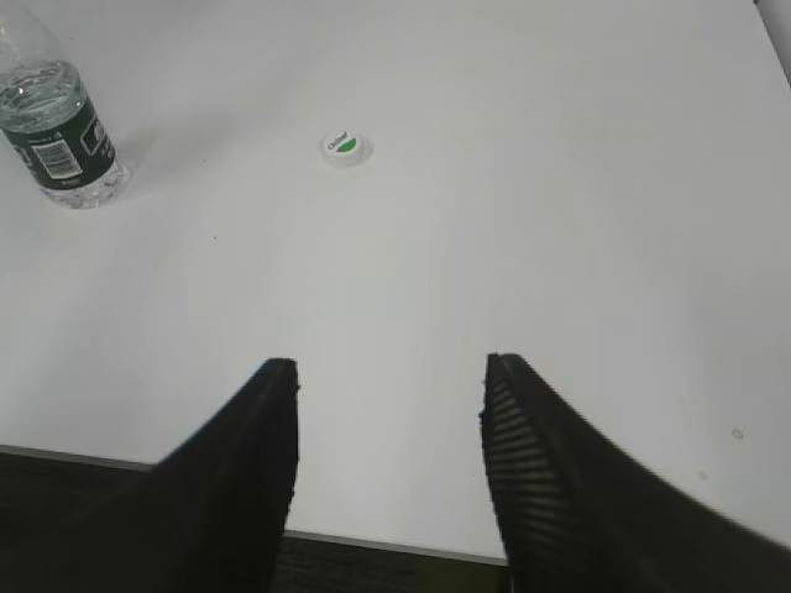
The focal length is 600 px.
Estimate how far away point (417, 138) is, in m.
0.500
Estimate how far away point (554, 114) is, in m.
0.521
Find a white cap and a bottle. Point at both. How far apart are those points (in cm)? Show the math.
White cap: at (341, 147), depth ≈ 48.5 cm
Bottle: at (53, 129), depth ≈ 40.2 cm
Gap in the image plane ≈ 18.1 cm
Depth gap = 48.5 − 40.2 = 8.3 cm
Straight-line distance = √(gap in the image plane² + depth gap²) = √(18.1² + 8.3²) = 19.9 cm
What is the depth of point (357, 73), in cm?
55.1
